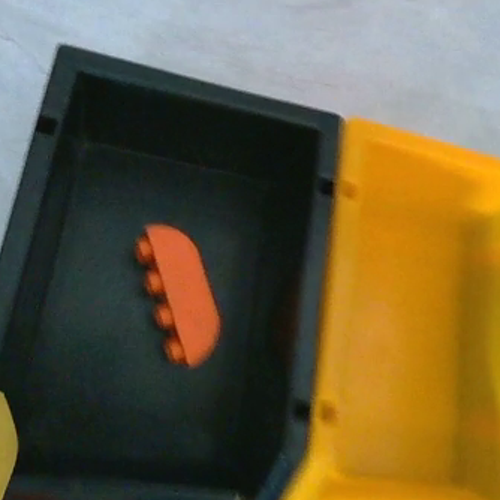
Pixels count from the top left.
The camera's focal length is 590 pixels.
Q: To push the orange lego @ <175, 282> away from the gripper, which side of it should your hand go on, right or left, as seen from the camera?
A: right
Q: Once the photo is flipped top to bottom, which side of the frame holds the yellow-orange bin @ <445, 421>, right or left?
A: right
